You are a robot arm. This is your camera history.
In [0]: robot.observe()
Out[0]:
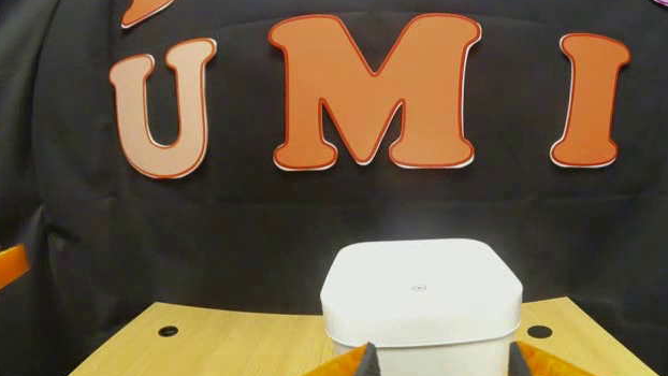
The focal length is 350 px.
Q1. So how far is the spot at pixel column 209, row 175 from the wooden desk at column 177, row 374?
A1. about 0.420 metres

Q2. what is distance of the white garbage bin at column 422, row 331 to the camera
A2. about 0.259 metres

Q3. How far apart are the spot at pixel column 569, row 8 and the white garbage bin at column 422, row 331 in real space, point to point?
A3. about 0.625 metres

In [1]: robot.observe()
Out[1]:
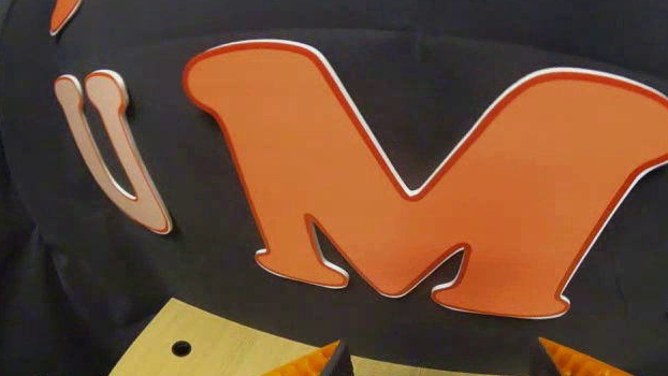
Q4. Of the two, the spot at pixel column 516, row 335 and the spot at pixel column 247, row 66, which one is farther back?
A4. the spot at pixel column 516, row 335

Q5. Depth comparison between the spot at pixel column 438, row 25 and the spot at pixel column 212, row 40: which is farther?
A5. the spot at pixel column 212, row 40

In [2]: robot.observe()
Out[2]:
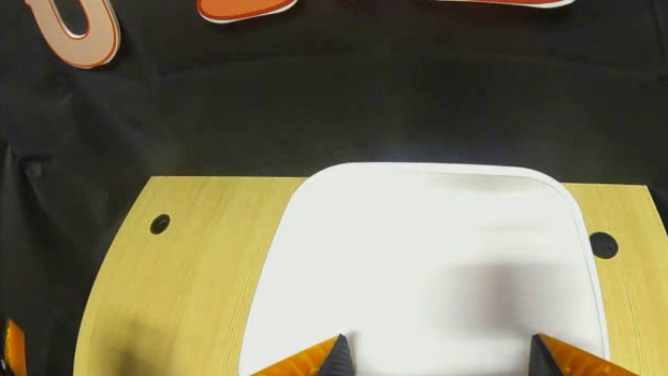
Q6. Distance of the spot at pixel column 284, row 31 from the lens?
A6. about 0.301 metres

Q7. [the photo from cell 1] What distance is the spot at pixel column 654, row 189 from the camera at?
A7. about 0.159 metres

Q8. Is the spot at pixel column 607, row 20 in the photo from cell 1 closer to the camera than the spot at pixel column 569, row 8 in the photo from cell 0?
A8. yes

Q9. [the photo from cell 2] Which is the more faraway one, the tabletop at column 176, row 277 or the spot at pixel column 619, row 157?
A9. the tabletop at column 176, row 277

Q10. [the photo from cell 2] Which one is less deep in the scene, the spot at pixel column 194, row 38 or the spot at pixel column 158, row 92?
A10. the spot at pixel column 194, row 38

